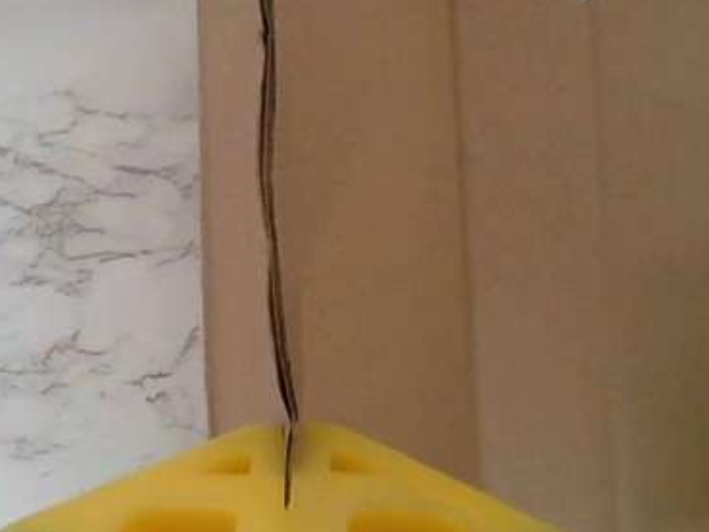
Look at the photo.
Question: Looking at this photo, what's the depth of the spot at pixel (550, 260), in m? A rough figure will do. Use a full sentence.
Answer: The estimated depth of the spot at pixel (550, 260) from the camera is 0.26 meters.

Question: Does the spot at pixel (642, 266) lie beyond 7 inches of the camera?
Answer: Yes

